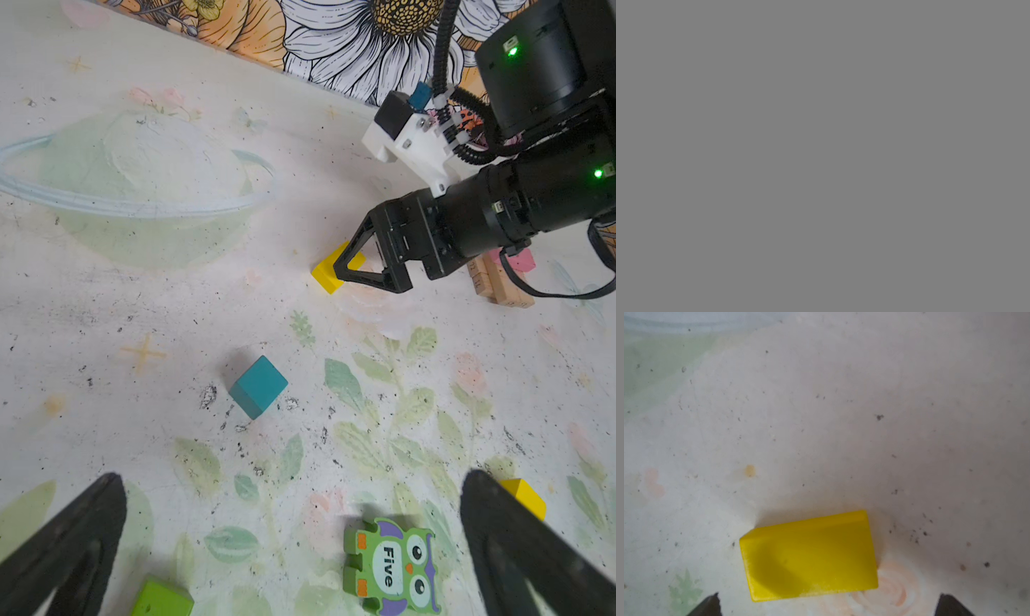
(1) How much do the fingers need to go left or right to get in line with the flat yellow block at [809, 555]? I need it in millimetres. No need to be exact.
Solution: left 7
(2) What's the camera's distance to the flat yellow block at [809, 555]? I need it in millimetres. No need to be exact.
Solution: 107
